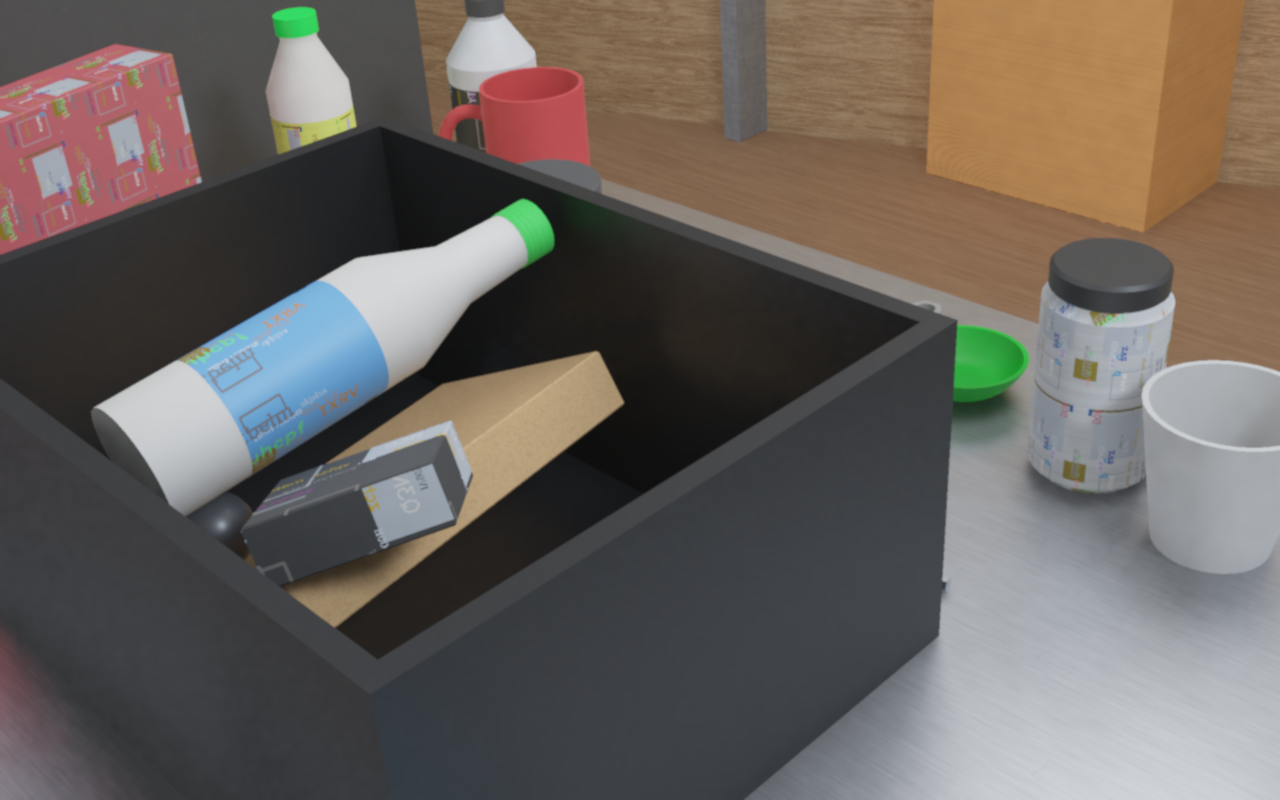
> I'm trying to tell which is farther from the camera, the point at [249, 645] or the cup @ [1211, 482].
The cup @ [1211, 482].
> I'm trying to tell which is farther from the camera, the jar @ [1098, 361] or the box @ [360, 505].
The jar.
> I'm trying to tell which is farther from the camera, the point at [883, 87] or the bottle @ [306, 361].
The point at [883, 87].
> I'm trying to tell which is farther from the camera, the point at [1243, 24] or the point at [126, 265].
The point at [1243, 24].
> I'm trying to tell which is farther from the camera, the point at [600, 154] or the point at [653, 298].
The point at [600, 154].
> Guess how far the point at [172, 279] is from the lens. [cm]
78.9 centimeters.
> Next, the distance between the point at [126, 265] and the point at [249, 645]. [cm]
33.7 centimeters.
